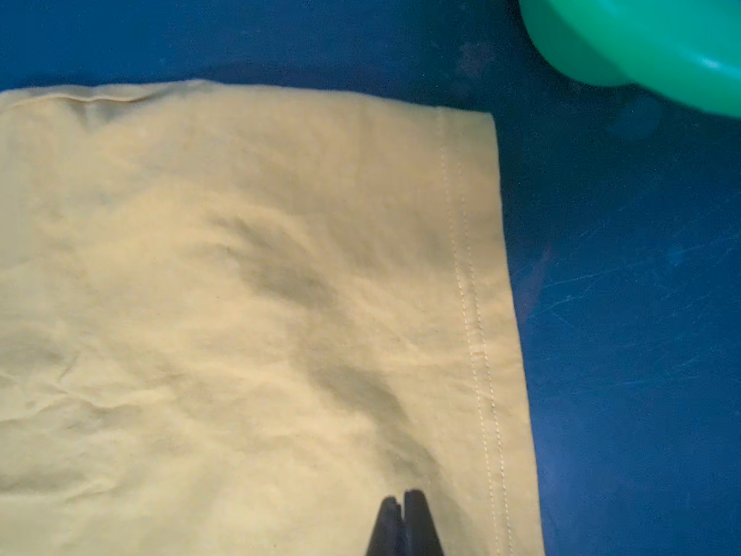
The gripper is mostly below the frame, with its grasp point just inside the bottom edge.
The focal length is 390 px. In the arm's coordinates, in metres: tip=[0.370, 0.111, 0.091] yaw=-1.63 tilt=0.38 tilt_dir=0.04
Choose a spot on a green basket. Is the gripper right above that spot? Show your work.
Green basket: pixel (737, 56)
Where the gripper would land: (393, 408)
Offset right in the image ≈ 0.069 m
Offset up in the image ≈ 0.096 m
Image right, in the arm's axes = (cos(yaw), sin(yaw)) = (cos(-1.63), sin(-1.63)) = (-0.059, -0.998)
Image up, in the arm's axes = (-sin(yaw), cos(yaw)) = (0.998, -0.059)
Move = offset right × image right + offset up × image up = 0.069 × (-0.059, -0.998) + 0.096 × (0.998, -0.059) = (0.092, -0.075) m
Goal = tip + move = (0.370, 0.111) + (0.092, -0.075) = (0.462, 0.036) m
Distance to move = √(0.092² + (-0.075)²) = 0.119 m
Lined up (within 0.02 m)? 0.119 ≥ 0.02, so no
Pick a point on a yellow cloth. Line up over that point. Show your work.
Yellow cloth: pixel (175, 326)
Where the gripper would land: (393, 408)
Offset right in the image ≈ -0.092 m
Offset up in the image ≈ 0.034 m
Image right, in the arm's axes = (cos(yaw), sin(yaw)) = (cos(-1.63), sin(-1.63)) = (-0.059, -0.998)
Image up, in the arm's axes = (-sin(yaw), cos(yaw)) = (0.998, -0.059)
Move = offset right × image right + offset up × image up = -0.092 × (-0.059, -0.998) + 0.034 × (0.998, -0.059) = (0.039, 0.090) m
Goal = tip + move = (0.370, 0.111) + (0.039, 0.090) = (0.409, 0.201) m
Distance to move = √(0.039² + 0.090²) = 0.098 m
Lined up before moving (within 0.02 m)? 0.098 ≥ 0.02, so no
